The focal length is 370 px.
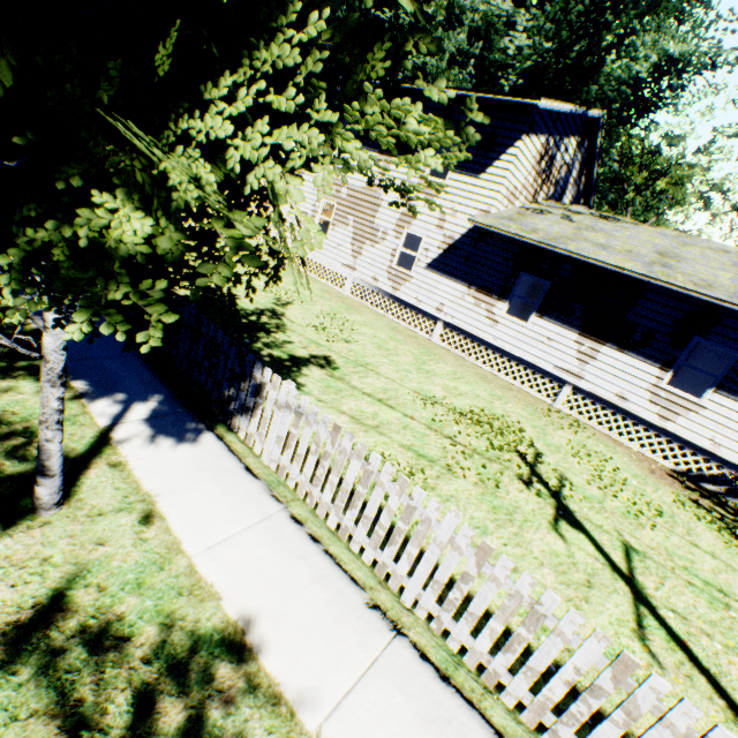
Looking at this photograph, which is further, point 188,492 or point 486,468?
point 486,468

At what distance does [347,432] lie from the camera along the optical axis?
4.12m

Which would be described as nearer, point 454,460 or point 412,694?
point 412,694

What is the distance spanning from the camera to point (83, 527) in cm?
340

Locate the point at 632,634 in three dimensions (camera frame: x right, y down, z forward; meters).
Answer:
(3.29, 3.32, 4.61)

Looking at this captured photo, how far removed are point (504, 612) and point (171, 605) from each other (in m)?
2.84

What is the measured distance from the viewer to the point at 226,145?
1959 millimetres

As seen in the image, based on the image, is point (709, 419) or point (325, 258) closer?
point (709, 419)

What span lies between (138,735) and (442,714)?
2.23 metres

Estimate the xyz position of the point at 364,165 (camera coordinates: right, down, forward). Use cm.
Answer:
(-2, -114, 207)

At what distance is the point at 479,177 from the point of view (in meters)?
12.9

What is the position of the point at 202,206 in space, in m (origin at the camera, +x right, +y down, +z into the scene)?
(-0.95, -0.93, 2.11)

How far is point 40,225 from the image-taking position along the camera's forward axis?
244 cm

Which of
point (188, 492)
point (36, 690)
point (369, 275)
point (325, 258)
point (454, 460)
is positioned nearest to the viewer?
point (36, 690)

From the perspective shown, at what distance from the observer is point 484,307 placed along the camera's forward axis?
1327 centimetres

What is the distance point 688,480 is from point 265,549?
39.0ft

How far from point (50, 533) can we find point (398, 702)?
10.9 ft

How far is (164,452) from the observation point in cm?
457

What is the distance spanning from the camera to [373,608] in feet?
12.0

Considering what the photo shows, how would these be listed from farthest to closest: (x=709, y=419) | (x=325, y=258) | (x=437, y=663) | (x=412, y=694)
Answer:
(x=325, y=258) > (x=709, y=419) > (x=437, y=663) > (x=412, y=694)

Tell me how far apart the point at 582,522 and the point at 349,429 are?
444cm

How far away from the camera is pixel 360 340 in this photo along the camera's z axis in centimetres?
1168

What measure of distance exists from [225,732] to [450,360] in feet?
38.4
